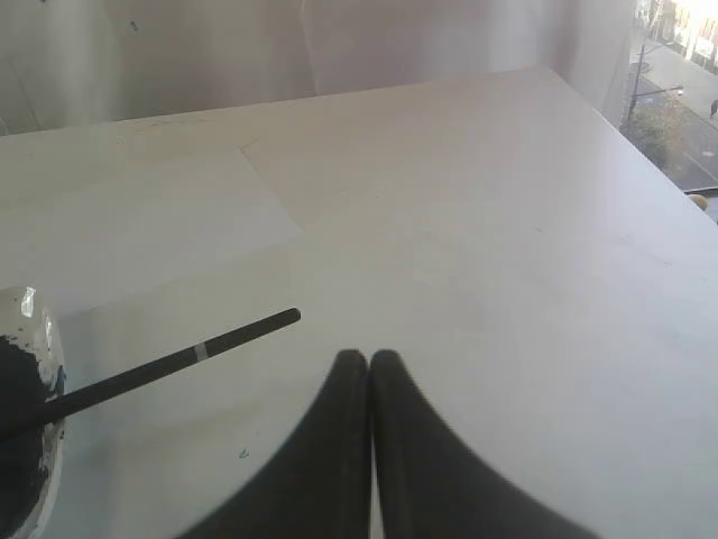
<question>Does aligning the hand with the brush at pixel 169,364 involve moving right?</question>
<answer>No.</answer>
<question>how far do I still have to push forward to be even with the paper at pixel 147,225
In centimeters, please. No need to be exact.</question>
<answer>The paper at pixel 147,225: 37 cm.</answer>
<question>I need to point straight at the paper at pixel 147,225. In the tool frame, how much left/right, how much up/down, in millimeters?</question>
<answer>In gripper coordinates, pointing the fingers straight at the paper at pixel 147,225 calls for a shift of 183 mm to the left and 80 mm down.</answer>
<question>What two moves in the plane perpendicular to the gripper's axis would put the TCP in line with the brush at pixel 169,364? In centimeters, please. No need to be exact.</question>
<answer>Shift 10 cm to the left and 9 cm down.</answer>
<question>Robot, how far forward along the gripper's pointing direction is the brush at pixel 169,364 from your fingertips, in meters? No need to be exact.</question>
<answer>Something like 0.16 m.</answer>
